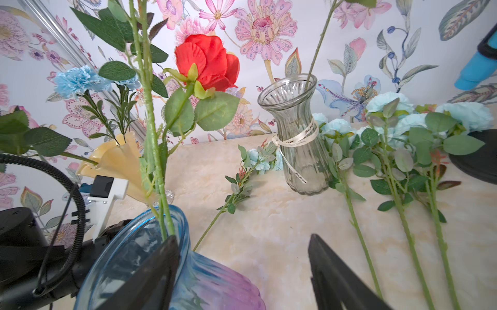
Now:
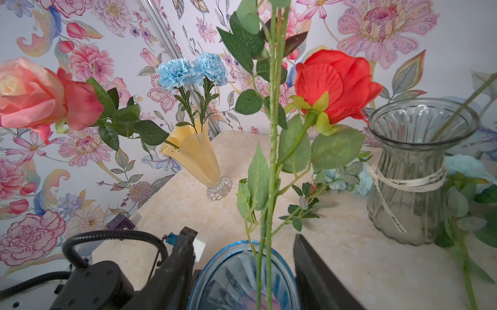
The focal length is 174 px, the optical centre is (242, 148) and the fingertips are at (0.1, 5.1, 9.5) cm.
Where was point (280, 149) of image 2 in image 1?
[167, 117]
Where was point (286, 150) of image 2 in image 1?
[173, 116]
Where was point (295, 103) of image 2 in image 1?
[173, 75]
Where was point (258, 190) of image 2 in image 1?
[148, 154]
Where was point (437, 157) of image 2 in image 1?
[304, 113]
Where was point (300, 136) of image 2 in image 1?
[183, 102]
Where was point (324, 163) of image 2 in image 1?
[211, 126]
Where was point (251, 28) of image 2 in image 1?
[121, 17]
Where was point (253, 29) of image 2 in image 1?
[123, 18]
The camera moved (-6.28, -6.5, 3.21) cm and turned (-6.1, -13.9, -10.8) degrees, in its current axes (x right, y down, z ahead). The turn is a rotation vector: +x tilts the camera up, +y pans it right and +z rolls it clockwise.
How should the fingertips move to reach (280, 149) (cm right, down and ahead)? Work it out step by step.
Match in image 1: (167, 117)
Lens distortion: small
Without the rotation = (167, 117) rotated by (6.1, 13.9, 10.8) degrees = (220, 91)
Disparity in x = 220 - 280 = -60 px
Pixels from centre = 220 - 242 = -22 px
Depth = (focal length * move right - pixels from centre * move ahead) / disparity = (174 * (-6.28) - (-22) * 3.21) / (-60) = (-1092.72 - (-70.62)) / (-60) = -1022.1 / (-60) = 17.0 cm
Right of the camera = (x - centre x) * depth / focal length = (280 - 242) * 17.0 / 174 = 3.7 cm
Down from the camera = (y - centre y) * depth / focal length = (149 - 148) * 17.0 / 174 = 0.1 cm
Offset = (right, down, depth) - fingertips = (3.7, 0.1, 17.0) - (0.1, 5.1, 9.5) = (3.6, -5.0, 7.5) cm
Would closing now pinch that exact spot? no
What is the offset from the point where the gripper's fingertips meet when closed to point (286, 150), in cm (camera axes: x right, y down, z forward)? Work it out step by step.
Match in image 1: (173, 116)
Lens distortion: small
Without the rotation = (173, 116) rotated by (6.1, 13.9, 10.8) degrees = (225, 91)
Disparity in x = 225 - 286 = -61 px
Pixels from centre = 225 - 242 = -17 px
Depth = (focal length * move right - pixels from centre * move ahead) / disparity = (174 * (-6.28) - (-17) * 3.21) / (-61) = (-1092.72 - (-54.57)) / (-61) = -1038.15 / (-61) = 17.0 cm
Right of the camera = (x - centre x) * depth / focal length = (286 - 242) * 17.0 / 174 = 4.3 cm
Down from the camera = (y - centre y) * depth / focal length = (150 - 148) * 17.0 / 174 = 0.2 cm
Offset = (right, down, depth) - fingertips = (4.3, 0.2, 17.0) - (0.1, 5.1, 9.5) = (4.2, -4.9, 7.5) cm
Would closing now pinch that exact spot? no
